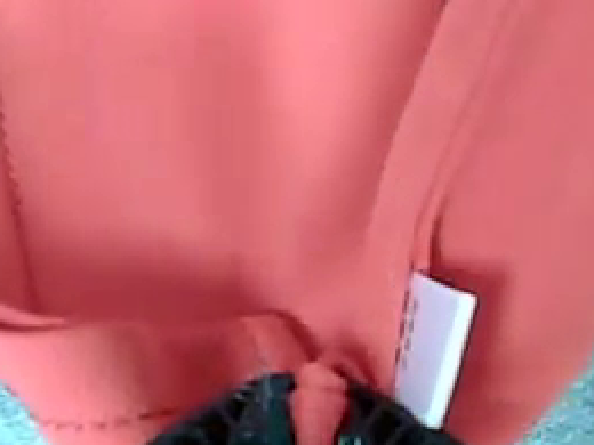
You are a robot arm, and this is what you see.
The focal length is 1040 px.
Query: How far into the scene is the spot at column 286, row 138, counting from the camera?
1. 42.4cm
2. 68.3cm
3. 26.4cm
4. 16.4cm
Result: 4. 16.4cm
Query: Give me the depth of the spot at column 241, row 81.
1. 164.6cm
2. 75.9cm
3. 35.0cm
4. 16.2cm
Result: 4. 16.2cm
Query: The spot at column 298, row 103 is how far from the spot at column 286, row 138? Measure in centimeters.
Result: 0.6cm
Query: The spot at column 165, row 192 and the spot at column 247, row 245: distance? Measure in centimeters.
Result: 1.6cm
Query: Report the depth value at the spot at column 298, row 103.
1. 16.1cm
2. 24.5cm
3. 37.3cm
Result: 1. 16.1cm
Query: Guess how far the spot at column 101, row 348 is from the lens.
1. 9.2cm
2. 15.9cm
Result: 2. 15.9cm
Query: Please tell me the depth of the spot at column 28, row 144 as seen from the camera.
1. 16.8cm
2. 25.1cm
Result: 1. 16.8cm
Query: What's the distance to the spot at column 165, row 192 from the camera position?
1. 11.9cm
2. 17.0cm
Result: 2. 17.0cm
